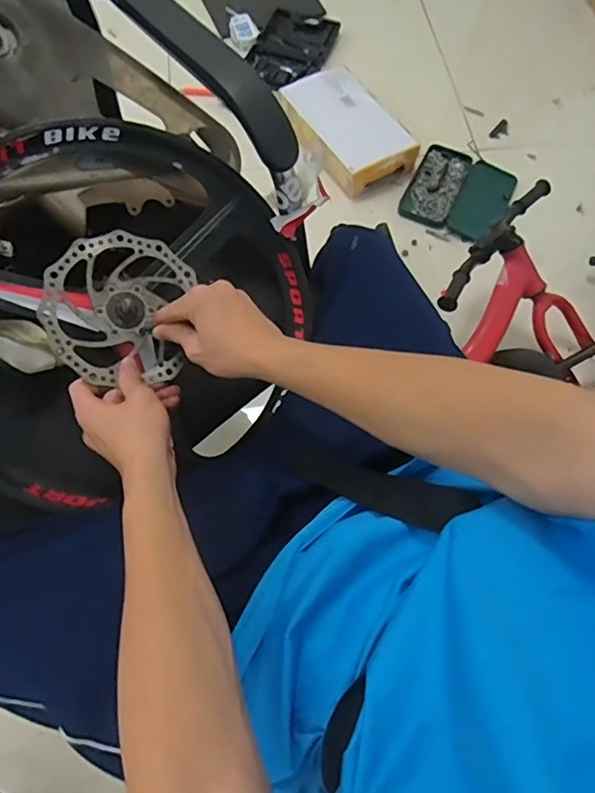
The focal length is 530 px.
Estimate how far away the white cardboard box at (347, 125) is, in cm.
135.8
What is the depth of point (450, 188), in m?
1.323
